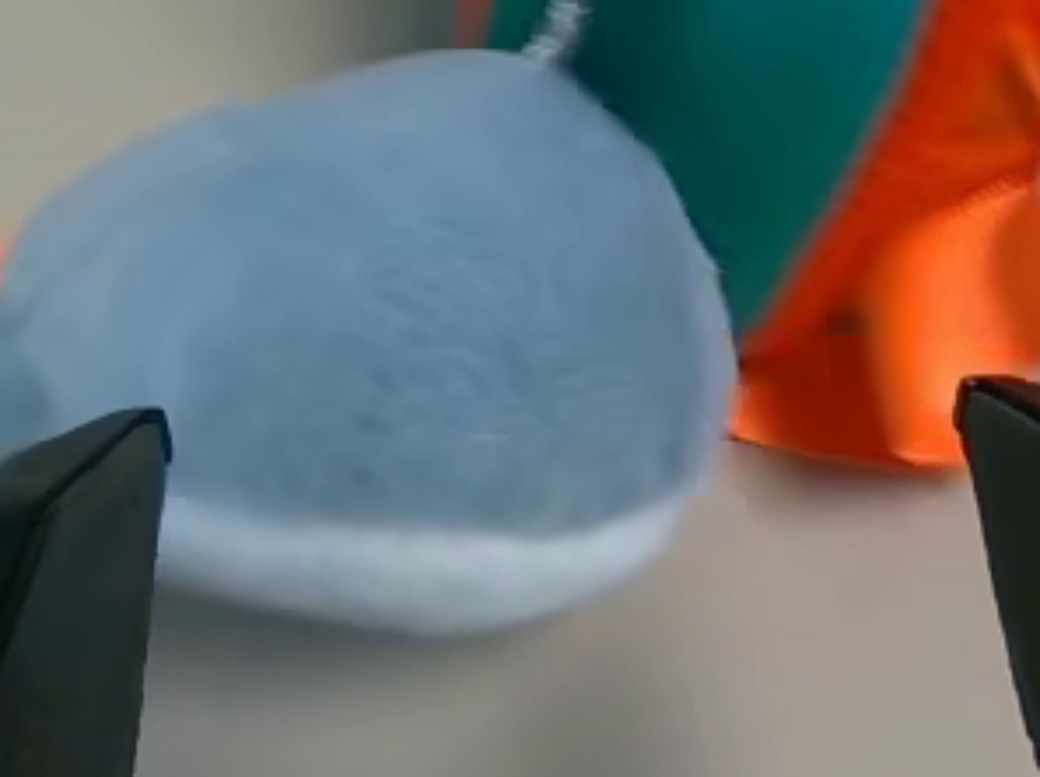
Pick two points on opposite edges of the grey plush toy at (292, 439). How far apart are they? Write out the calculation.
Real size ≈ 6.2 cm
Edges: (201, 117), (346, 625)
Size in the image = √((346 − 201)² + (625 − 117)²) = 528 px
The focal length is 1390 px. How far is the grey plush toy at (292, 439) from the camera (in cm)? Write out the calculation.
Depth = focal length × real size / size in the image = 1390 × 6.2 / 528 = 16.3 cm
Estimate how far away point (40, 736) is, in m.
0.090
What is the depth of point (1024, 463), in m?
0.117
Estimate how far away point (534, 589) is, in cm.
16.1
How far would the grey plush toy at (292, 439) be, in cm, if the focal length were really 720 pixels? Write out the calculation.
Depth = focal length × real size / size in the image = 720 × 6.2 / 528 = 8.5 cm
